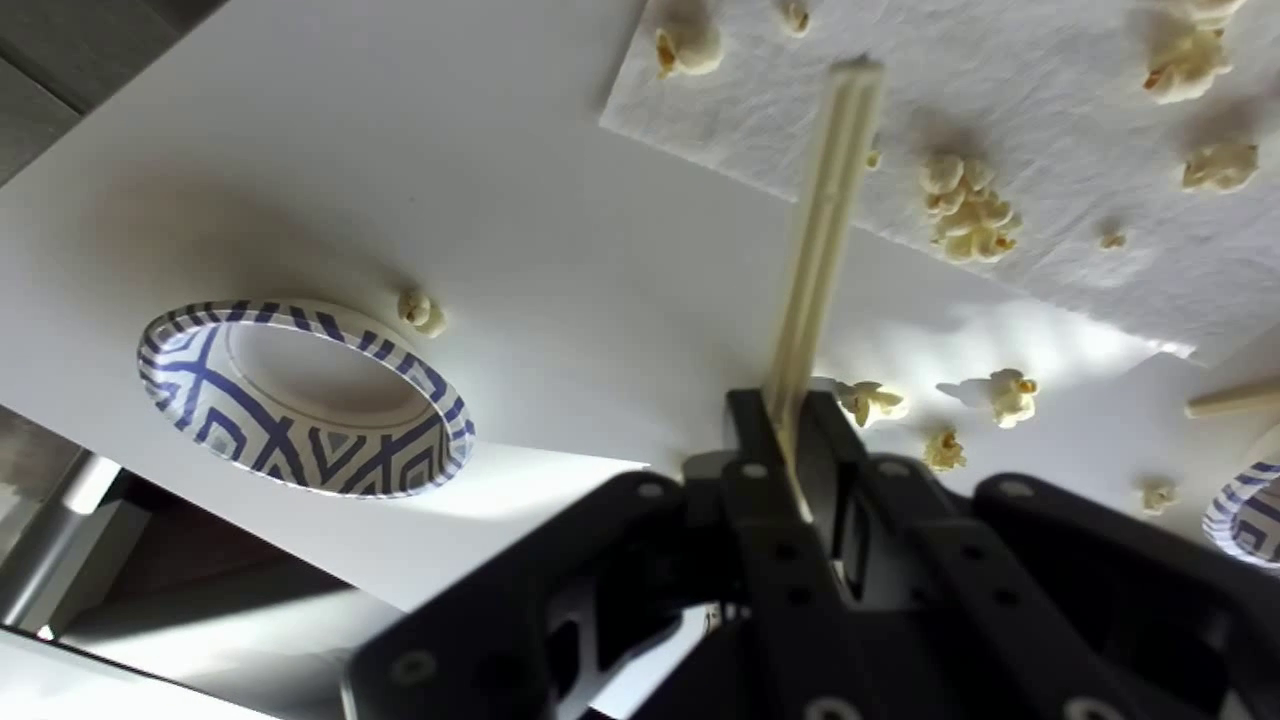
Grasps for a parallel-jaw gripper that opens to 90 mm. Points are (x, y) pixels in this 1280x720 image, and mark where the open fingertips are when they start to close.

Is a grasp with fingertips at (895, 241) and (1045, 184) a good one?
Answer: Yes

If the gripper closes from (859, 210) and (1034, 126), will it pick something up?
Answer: No

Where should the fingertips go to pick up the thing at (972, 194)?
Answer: [[911, 246], [1025, 172]]

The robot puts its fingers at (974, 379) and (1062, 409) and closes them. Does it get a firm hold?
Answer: Yes

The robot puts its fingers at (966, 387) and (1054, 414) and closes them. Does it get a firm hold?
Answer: Yes

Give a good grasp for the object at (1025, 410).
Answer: [[985, 387], [1040, 410]]

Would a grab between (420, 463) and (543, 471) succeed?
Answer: No

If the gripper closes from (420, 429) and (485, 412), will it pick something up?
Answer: No

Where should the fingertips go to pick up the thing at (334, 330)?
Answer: [[412, 405], [491, 436]]

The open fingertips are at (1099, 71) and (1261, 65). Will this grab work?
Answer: Yes

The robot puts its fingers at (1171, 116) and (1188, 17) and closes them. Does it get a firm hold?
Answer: Yes

